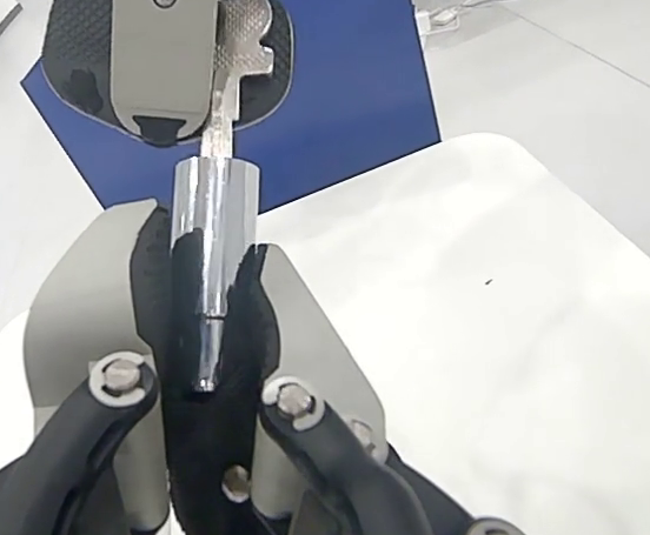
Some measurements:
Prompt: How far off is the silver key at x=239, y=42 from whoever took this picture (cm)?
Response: 13.0 cm

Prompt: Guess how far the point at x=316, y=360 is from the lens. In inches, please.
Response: 4.0 in

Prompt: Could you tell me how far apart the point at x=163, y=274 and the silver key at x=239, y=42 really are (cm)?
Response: 5.9 cm

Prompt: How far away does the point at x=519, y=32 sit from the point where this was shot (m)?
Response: 2.032 m

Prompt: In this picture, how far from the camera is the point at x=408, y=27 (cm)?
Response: 57.8 cm

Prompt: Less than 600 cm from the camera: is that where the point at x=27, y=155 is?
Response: yes

